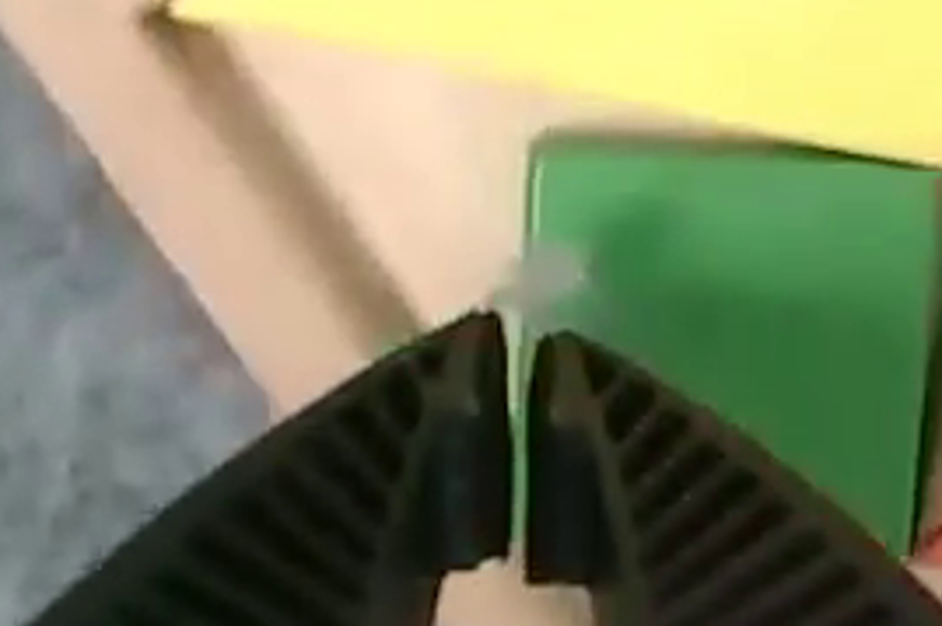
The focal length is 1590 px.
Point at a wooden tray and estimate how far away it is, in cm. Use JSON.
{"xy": [330, 194], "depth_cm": 14.5}
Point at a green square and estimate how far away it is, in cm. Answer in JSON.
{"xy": [765, 278], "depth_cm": 14.0}
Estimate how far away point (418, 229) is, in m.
0.15
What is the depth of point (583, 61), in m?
0.14
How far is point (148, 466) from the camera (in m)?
0.15
